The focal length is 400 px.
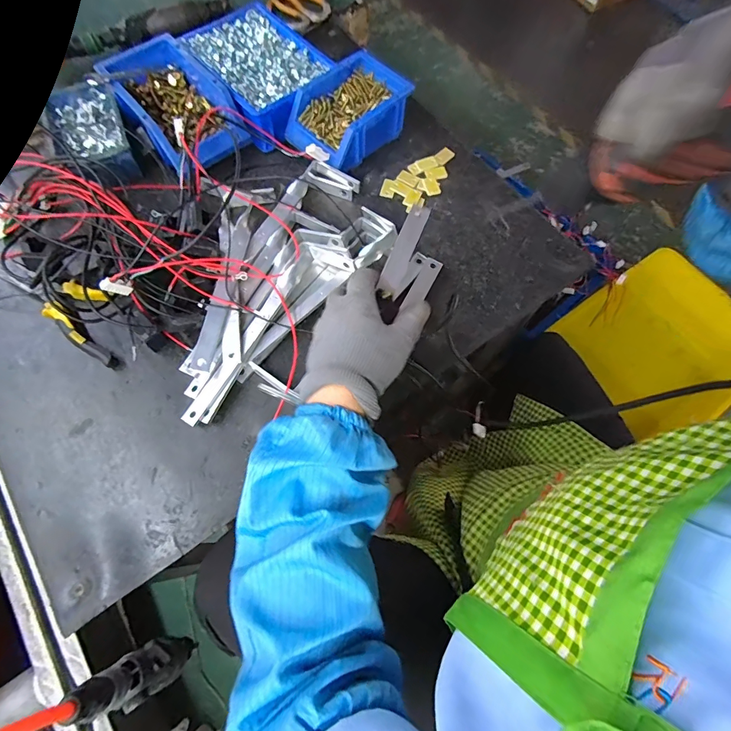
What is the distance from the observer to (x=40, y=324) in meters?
0.467

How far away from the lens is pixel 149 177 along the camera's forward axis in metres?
0.554

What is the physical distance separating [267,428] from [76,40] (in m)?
0.707

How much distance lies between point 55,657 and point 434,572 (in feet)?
1.200

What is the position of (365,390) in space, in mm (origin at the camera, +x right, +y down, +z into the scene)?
(0, 18, 286)

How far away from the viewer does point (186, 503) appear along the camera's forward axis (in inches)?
15.74

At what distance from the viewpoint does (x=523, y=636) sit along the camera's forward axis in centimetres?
20.7

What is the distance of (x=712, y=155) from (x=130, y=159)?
61.5 centimetres

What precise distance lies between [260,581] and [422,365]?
11.03 inches

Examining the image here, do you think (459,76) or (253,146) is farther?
(459,76)

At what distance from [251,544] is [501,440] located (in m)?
0.481

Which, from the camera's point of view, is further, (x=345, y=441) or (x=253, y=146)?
(x=253, y=146)

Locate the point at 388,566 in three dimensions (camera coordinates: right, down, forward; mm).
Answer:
(26, 221, 436)

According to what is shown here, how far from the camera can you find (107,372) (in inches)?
17.72

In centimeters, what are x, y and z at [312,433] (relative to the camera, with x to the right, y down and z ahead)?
(-3.6, 4.5, 26.4)

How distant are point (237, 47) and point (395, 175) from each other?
0.969 feet

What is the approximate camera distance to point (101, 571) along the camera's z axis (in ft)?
1.230

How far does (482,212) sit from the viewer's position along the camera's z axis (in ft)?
1.799

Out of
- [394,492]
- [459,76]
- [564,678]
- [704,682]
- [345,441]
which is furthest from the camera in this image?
[459,76]

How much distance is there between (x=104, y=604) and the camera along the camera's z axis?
0.362 metres

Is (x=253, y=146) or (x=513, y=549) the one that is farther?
(x=253, y=146)

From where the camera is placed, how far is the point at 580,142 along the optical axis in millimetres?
1660

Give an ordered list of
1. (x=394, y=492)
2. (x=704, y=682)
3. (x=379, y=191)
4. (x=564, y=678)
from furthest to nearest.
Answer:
(x=394, y=492) → (x=379, y=191) → (x=564, y=678) → (x=704, y=682)
